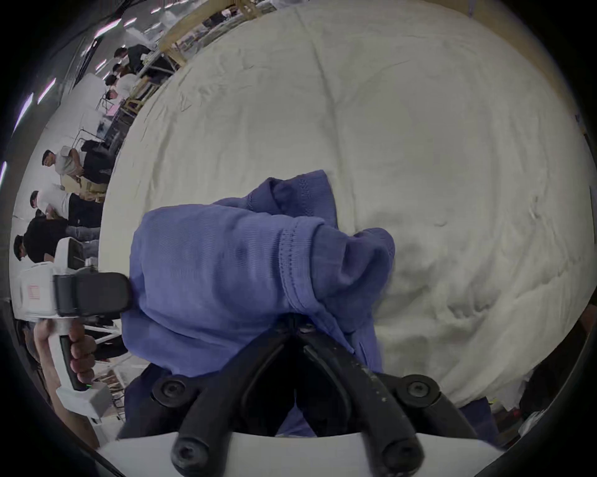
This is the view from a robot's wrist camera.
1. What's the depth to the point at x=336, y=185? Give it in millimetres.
About 113 millimeters.
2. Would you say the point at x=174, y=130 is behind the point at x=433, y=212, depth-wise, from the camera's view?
Yes.
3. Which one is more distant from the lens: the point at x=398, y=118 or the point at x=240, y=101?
The point at x=240, y=101.
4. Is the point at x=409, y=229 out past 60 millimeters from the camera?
Yes.
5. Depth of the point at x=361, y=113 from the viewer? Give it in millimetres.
About 110 millimeters.
